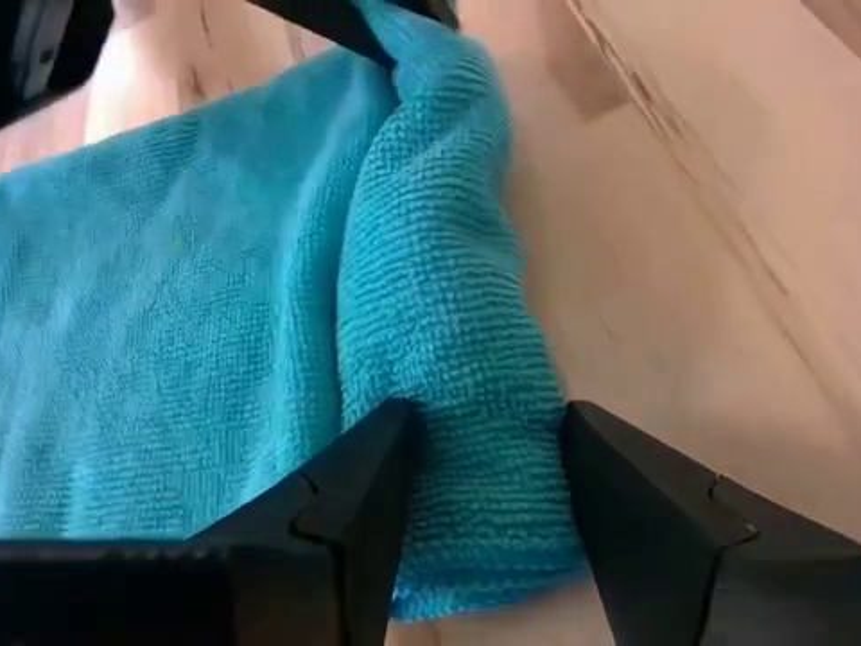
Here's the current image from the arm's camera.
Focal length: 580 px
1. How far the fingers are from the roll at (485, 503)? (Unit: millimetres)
approx. 15 millimetres
